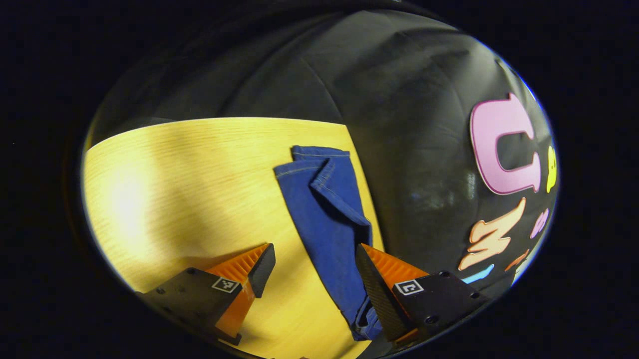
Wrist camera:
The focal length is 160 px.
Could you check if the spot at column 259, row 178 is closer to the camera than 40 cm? Yes
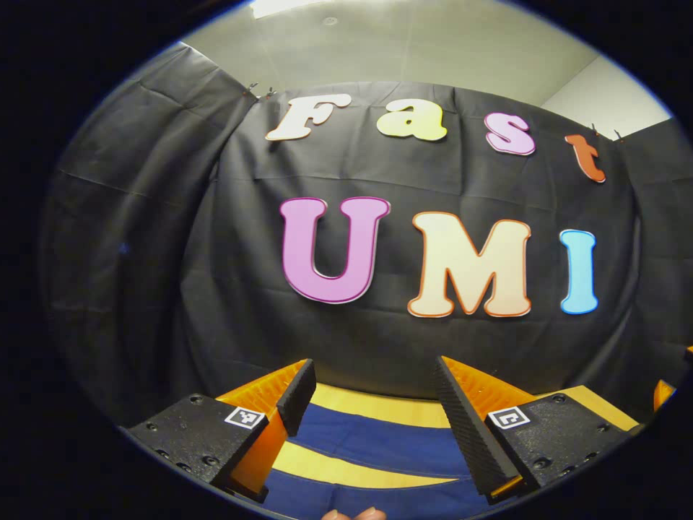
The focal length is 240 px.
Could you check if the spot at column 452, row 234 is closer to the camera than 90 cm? Yes
